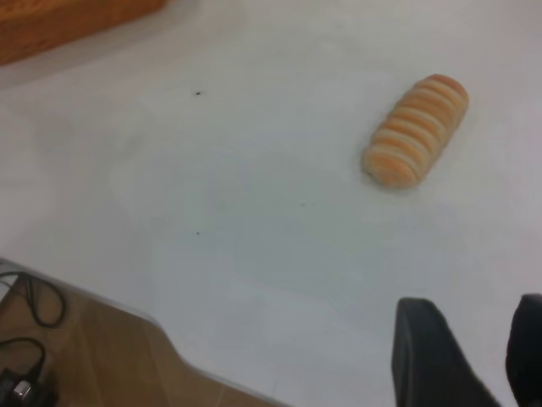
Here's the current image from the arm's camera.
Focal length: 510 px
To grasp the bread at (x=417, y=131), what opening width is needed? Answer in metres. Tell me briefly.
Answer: The real width of the bread at (x=417, y=131) is roughly 0.064 m.
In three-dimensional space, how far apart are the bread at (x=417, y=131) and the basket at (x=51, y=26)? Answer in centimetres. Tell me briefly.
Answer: The bread at (x=417, y=131) and the basket at (x=51, y=26) are 39.6 cm apart.
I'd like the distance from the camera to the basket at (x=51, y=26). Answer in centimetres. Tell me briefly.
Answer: From where the picture was taken, the basket at (x=51, y=26) is about 55.4 cm away.
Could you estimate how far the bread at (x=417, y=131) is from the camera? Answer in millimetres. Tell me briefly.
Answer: The estimated depth of the bread at (x=417, y=131) from the camera is 488 mm.
